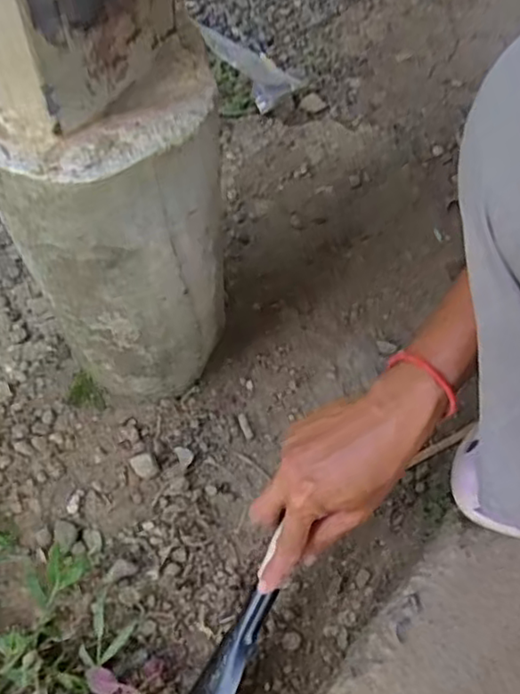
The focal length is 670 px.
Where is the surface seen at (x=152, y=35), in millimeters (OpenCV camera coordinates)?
(-59, -171, 382)

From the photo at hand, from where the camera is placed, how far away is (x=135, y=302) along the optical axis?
1.564 ft

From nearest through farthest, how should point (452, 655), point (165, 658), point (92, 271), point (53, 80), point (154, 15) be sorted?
point (53, 80), point (154, 15), point (92, 271), point (452, 655), point (165, 658)

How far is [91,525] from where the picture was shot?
23.08 inches

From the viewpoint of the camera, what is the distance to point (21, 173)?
359 mm

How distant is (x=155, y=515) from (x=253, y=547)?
3.64 inches

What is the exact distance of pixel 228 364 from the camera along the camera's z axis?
0.658 meters

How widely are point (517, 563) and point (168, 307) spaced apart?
33.4cm

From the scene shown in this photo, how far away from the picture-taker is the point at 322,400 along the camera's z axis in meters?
0.654

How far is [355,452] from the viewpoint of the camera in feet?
1.420

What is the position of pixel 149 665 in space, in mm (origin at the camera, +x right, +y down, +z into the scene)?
(-91, 260, 535)

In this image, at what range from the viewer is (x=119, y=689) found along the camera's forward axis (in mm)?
512

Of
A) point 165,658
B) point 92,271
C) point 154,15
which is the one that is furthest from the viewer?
point 165,658

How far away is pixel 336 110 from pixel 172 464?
0.486m

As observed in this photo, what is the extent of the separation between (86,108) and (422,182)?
50.1 centimetres

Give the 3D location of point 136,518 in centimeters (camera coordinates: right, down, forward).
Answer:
(-11.1, 15.4, 59.4)

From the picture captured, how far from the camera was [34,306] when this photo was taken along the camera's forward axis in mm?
691

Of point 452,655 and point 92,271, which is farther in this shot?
point 452,655

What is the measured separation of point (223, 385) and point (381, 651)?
27.7cm

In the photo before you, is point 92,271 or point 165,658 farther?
point 165,658

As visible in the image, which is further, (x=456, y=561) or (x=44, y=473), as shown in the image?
(x=44, y=473)

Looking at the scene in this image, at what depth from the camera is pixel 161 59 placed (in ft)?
1.295

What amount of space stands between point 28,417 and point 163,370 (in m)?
0.148
